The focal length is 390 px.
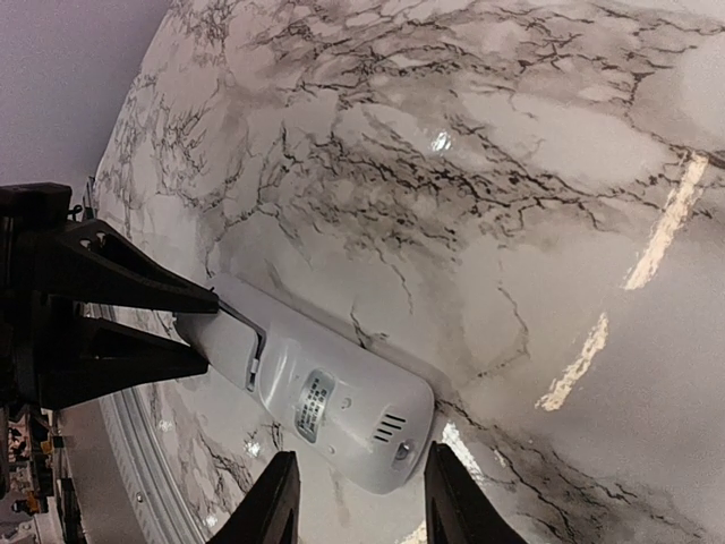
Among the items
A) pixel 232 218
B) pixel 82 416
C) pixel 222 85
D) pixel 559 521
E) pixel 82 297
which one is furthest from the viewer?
pixel 82 416

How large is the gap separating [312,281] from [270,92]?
0.417 feet

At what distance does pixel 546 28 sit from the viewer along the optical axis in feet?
0.36

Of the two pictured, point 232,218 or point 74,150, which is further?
point 74,150

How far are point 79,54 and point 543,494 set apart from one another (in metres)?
0.79

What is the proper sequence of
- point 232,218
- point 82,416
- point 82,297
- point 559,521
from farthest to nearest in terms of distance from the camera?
point 82,416
point 232,218
point 82,297
point 559,521

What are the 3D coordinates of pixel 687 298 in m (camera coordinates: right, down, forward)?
(0.089, 0.008, 0.077)

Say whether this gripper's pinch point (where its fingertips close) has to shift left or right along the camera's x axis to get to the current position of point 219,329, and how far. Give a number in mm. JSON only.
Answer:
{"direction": "left", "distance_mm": 61}

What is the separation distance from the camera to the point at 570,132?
105 mm

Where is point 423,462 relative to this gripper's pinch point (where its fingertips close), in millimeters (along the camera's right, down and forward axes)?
(22, 16, 28)

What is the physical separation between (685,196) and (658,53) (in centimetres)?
4.9

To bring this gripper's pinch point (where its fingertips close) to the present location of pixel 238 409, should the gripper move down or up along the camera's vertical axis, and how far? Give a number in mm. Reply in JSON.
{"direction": "down", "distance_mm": 24}

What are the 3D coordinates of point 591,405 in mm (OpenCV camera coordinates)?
(67, 38, 91)

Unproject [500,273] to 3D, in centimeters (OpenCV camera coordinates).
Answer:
(4.6, 0.1, 11.6)

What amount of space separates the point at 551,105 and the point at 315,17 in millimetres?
161

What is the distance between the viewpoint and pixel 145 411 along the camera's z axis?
284 millimetres

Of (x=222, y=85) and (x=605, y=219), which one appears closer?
(x=605, y=219)

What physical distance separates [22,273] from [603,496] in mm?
205

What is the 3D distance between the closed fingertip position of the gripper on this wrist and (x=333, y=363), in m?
0.04

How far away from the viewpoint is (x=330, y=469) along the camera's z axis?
148 millimetres

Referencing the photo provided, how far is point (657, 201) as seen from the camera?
0.280 ft

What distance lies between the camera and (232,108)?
0.811 ft

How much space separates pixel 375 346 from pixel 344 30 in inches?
6.37

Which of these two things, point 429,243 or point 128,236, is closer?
point 429,243

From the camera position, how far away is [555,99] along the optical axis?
108 millimetres

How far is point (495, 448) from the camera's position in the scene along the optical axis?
0.352 feet

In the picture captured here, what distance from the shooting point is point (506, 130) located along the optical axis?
119 millimetres
